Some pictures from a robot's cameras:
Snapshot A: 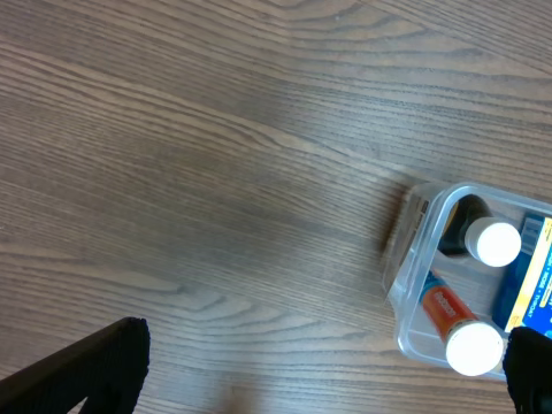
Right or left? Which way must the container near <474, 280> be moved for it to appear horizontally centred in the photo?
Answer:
left
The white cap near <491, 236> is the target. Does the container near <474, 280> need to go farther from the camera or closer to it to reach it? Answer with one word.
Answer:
closer
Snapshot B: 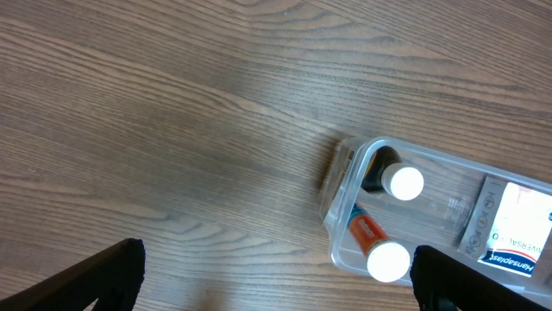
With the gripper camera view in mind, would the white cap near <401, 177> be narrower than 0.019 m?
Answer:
no
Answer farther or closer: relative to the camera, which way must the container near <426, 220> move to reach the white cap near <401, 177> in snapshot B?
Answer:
closer
